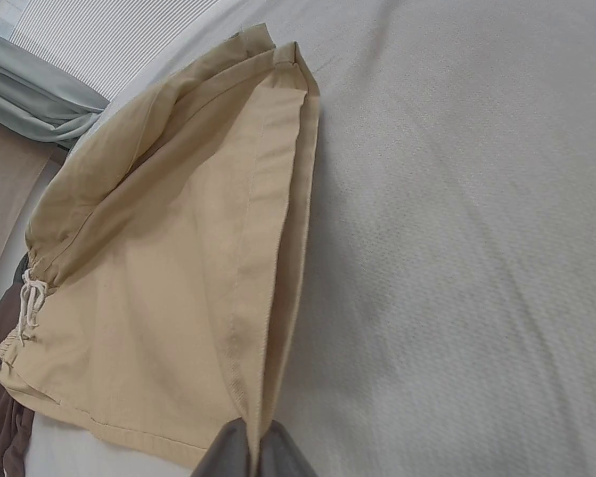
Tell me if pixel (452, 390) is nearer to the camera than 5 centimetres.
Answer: No.
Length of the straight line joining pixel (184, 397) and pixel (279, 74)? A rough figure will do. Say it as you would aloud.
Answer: Twenty centimetres.
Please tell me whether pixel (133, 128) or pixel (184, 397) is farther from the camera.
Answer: Pixel (133, 128).
